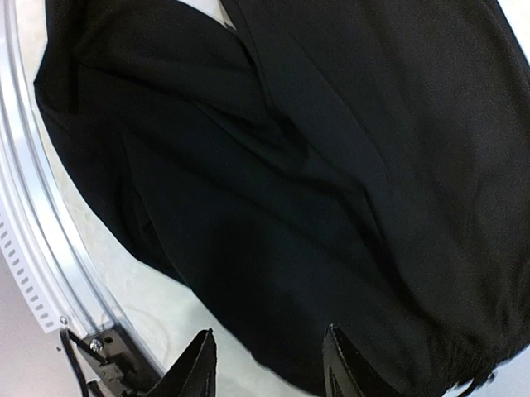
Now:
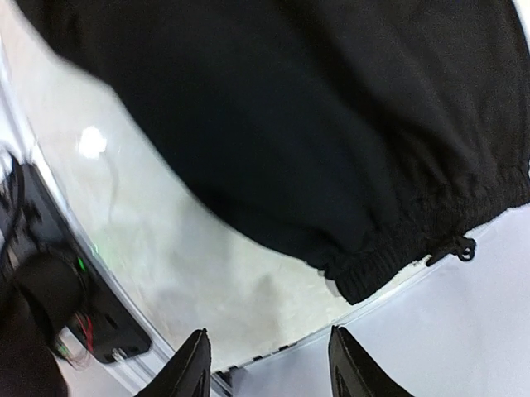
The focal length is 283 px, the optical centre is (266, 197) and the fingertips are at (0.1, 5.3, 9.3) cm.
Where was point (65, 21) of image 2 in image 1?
[140, 225]
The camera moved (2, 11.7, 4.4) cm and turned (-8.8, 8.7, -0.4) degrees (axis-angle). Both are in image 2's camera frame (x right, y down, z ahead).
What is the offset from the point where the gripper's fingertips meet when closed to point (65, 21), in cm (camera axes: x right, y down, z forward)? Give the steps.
Match in image 1: (140, 225)
Lens distortion: too large to triangulate
Depth by eye ≈ 13.6 cm
Right of the camera ≈ -14.1 cm
Down from the camera ≈ -12.4 cm
From the fingertips = (right, down, depth) − fingertips = (-14.1, -12.4, 13.6) − (0.1, 5.3, 9.3) = (-14.2, -17.7, 4.3) cm
Between the fingers? no
